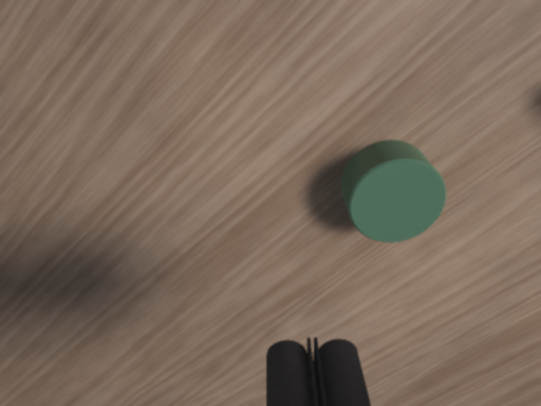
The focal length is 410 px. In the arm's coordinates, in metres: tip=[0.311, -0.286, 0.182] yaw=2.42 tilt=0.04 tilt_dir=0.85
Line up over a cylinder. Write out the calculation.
Cylinder: pixel (392, 191)
Spot straight below the gripper: (289, 171)
Error right in the picture ≈ 0.050 m
Error up in the picture ≈ 0.000 m
Picture right, in the arm's axes = (cos(yaw), sin(yaw)) = (cos(2.42), sin(2.42)) = (-0.751, 0.661)
Picture up, in the arm's axes = (-sin(yaw), cos(yaw)) = (-0.661, -0.751)
Move = error right * picture right + error up * picture up = 0.050 * (-0.751, 0.661) + 0.000 * (-0.661, -0.751) = (-0.038, 0.033) m
Goal = tip + move = (0.311, -0.286) + (-0.038, 0.033) = (0.273, -0.253) m
Length of the move = sqrt((-0.038)^2 + 0.033^2) = 0.050 m
Lined up already (within 0.02 m)? 0.050 >= 0.02, so no
